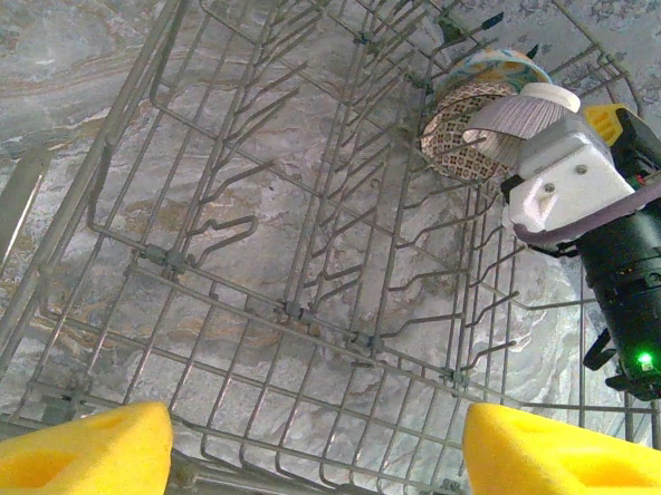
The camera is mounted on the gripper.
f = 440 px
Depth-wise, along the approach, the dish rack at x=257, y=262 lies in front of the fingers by 28 centimetres.
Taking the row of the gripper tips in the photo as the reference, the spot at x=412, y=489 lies below it.
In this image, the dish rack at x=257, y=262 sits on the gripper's left.
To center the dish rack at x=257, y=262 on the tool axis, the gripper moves 5 centimetres to the left and 9 centimetres down.
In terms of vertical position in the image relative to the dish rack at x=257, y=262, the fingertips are further down.
